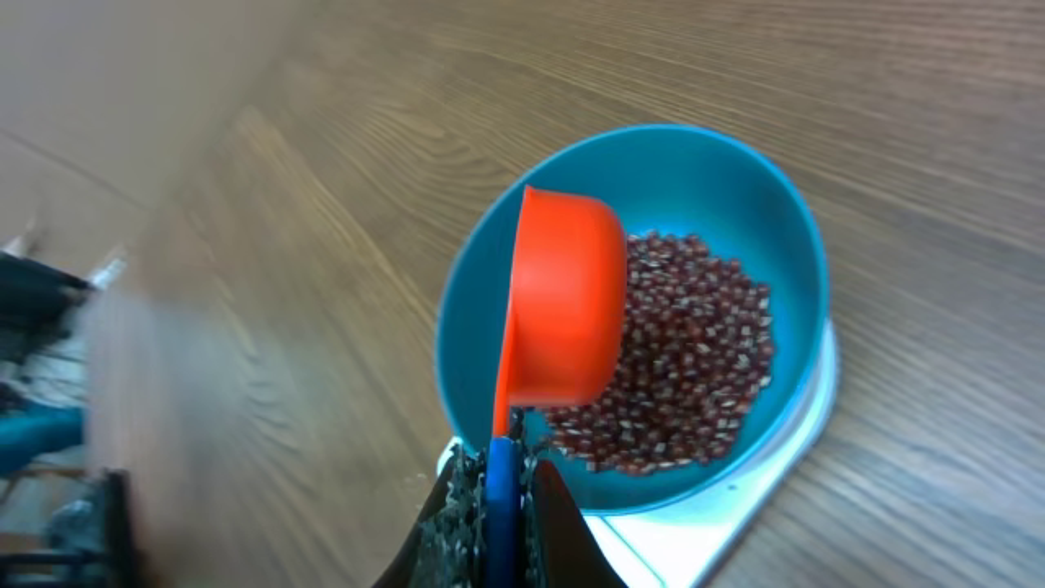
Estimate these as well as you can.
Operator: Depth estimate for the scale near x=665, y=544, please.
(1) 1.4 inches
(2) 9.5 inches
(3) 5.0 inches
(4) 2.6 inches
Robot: 2
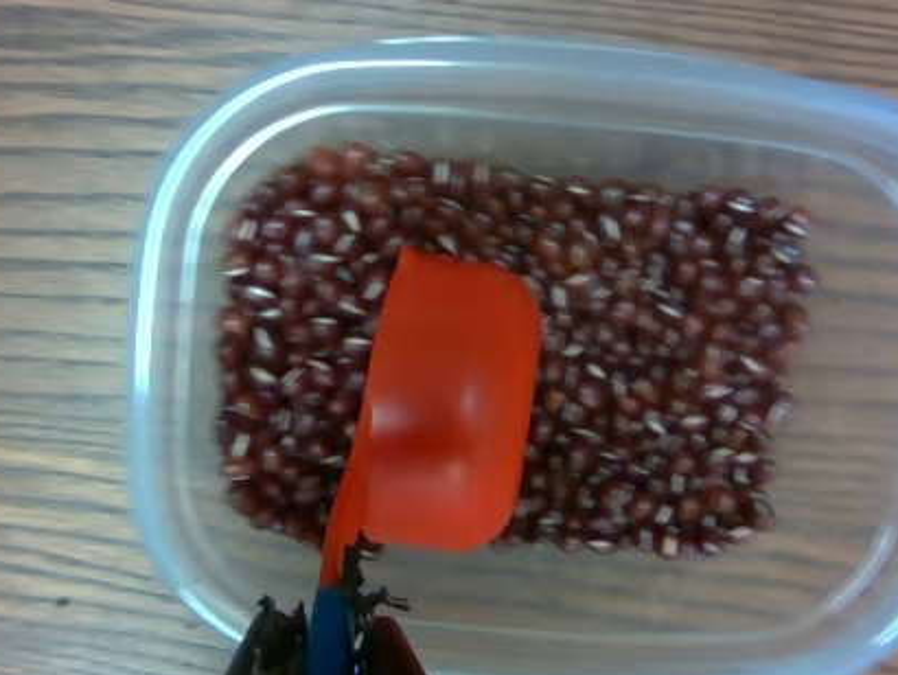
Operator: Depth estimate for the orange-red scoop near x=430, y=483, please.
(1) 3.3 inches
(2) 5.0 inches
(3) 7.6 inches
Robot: 2
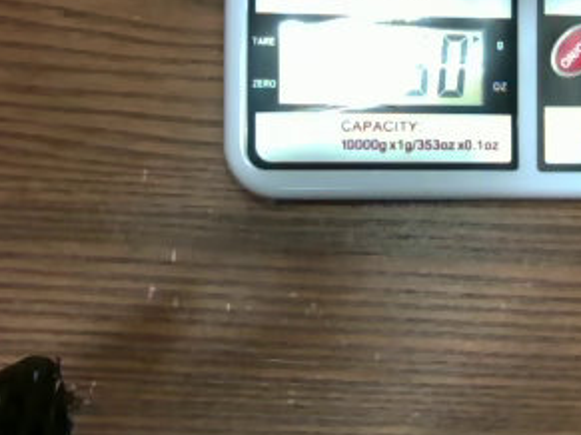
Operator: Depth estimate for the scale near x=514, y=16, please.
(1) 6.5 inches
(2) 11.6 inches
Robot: 1
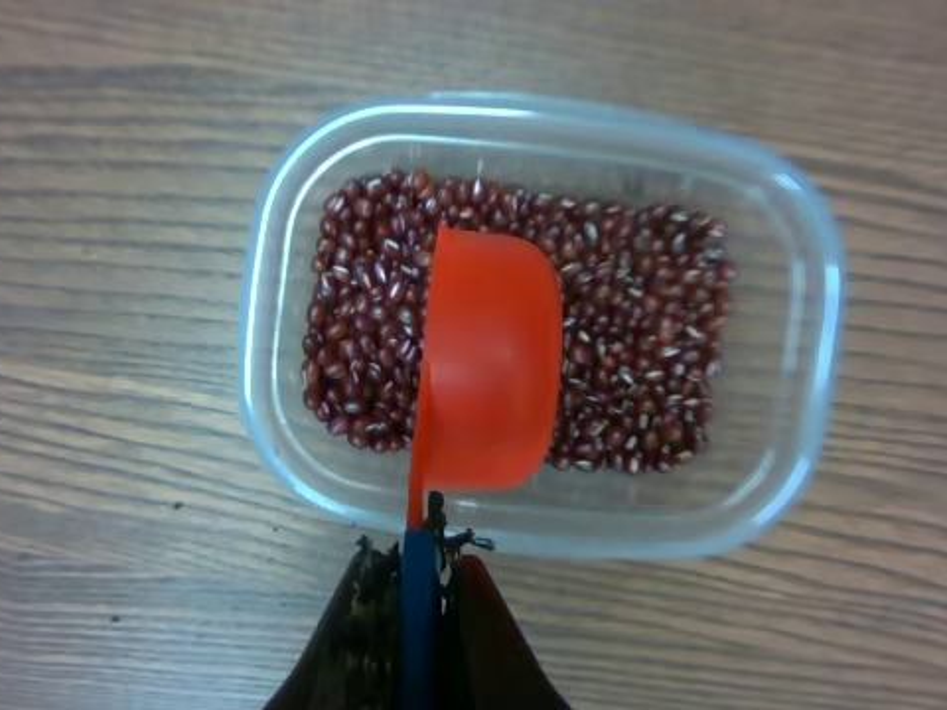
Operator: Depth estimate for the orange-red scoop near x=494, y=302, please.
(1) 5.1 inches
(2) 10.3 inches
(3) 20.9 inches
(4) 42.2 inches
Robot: 1
